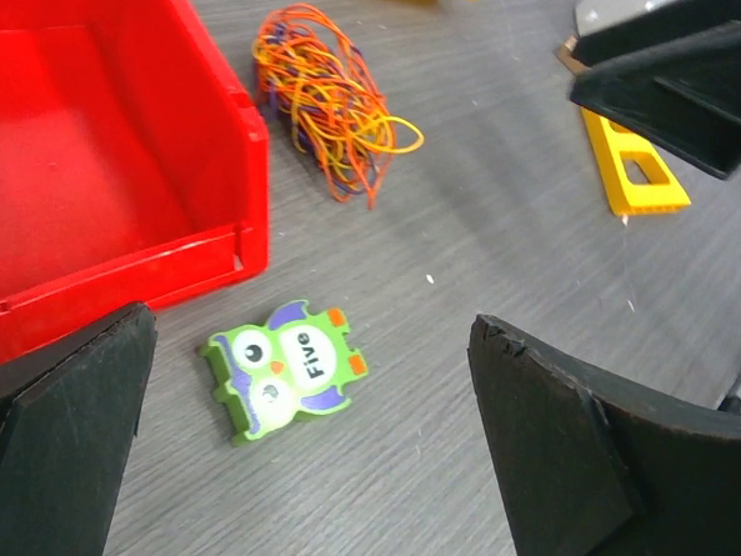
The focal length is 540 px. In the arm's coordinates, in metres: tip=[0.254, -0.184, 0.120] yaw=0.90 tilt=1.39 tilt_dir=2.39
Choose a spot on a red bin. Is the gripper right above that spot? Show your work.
Red bin: pixel (68, 119)
Where the gripper would land: (208, 409)
Gap right in the picture ≈ -0.085 m
Gap up in the picture ≈ 0.130 m
Picture right, in the arm's axes = (cos(yaw), sin(yaw)) = (cos(0.90), sin(0.90)) = (0.622, 0.783)
Picture up, in the arm's axes = (-sin(yaw), cos(yaw)) = (-0.783, 0.622)
Move = gap right × picture right + gap up × picture up = -0.085 × (0.622, 0.783) + 0.130 × (-0.783, 0.622) = (-0.155, 0.014) m
Goal = tip + move = (0.254, -0.184) + (-0.155, 0.014) = (0.099, -0.170) m
Length of the move = √((-0.155)² + 0.014²) = 0.156 m
Lined up (within 0.02 m)? 0.156 ≥ 0.02, so no
